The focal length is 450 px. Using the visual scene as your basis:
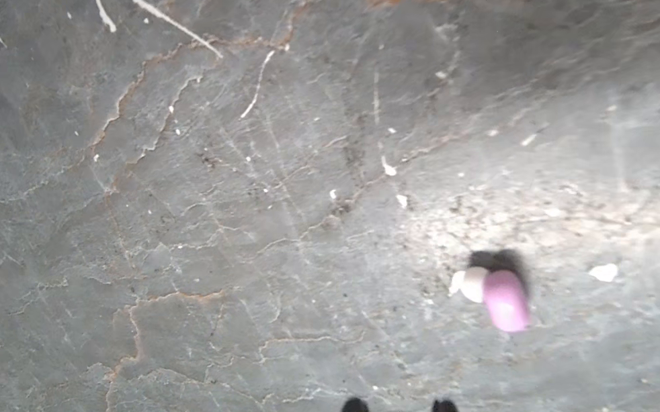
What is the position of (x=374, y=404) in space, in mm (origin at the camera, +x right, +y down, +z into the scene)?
(24, 91, 231)

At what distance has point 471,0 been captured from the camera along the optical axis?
13.1cm

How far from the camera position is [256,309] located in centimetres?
24.0

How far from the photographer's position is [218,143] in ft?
0.675

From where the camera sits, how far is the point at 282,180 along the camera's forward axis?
0.647ft

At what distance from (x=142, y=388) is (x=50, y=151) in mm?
154

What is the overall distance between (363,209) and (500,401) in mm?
99

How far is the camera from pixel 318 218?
0.197m

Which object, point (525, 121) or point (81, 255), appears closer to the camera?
point (525, 121)

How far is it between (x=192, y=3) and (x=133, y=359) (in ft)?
0.729

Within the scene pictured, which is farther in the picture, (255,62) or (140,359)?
(140,359)

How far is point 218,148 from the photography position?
0.207 metres

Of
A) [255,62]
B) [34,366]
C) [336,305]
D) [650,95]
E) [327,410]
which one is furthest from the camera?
[34,366]

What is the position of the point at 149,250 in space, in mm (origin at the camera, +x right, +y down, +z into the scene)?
(-93, 21, 261)

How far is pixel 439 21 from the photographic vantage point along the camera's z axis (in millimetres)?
138

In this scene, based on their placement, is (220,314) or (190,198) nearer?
(190,198)

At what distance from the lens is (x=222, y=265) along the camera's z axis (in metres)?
0.239

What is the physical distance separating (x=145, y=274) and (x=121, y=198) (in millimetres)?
43

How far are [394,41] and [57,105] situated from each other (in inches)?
7.16

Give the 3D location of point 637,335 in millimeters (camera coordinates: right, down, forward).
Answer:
(111, 44, 151)

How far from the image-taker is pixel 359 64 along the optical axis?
15.8 centimetres

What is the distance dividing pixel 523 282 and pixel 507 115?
0.202 ft

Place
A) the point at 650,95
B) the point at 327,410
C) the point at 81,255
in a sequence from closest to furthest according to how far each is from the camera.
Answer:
the point at 650,95
the point at 327,410
the point at 81,255
